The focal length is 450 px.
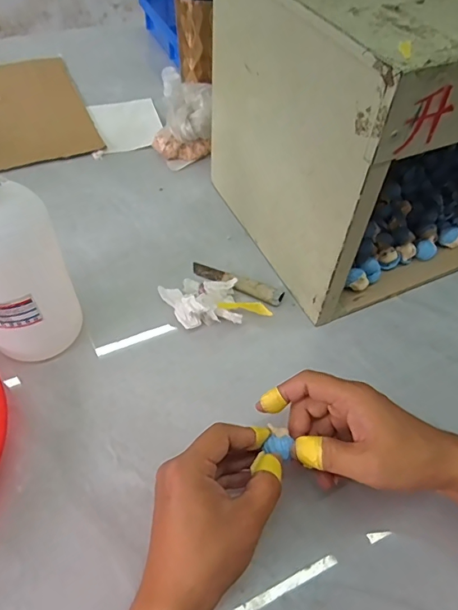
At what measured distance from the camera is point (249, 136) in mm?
516

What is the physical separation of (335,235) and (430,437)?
19.0 centimetres

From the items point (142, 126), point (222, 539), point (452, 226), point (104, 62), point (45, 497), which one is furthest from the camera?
point (104, 62)

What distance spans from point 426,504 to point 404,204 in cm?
36.5

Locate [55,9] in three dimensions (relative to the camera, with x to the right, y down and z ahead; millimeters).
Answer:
(-676, -1154, 1774)

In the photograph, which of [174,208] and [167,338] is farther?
[174,208]

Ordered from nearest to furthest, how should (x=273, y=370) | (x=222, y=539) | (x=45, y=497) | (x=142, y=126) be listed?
(x=222, y=539)
(x=45, y=497)
(x=273, y=370)
(x=142, y=126)

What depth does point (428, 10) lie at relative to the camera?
35.5 centimetres

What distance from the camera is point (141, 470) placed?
0.405 meters

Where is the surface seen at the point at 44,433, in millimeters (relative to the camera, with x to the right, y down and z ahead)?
(-172, 120, 420)

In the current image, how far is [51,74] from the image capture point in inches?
32.64

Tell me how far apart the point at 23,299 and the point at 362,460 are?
1.001 feet

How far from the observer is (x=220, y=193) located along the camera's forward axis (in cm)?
64.4

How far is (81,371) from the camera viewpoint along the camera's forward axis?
1.503 ft

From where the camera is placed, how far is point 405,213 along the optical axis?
58.6cm

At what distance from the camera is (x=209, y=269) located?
56.0 cm

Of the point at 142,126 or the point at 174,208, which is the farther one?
the point at 142,126

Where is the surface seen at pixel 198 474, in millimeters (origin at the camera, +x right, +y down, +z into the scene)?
(-21, 117, 311)

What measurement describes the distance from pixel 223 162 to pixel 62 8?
1653 mm

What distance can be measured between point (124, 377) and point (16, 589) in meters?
0.194

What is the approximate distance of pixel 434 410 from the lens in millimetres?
458

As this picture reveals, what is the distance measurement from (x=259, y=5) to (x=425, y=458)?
0.407 metres

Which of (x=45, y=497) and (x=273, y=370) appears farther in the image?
(x=273, y=370)
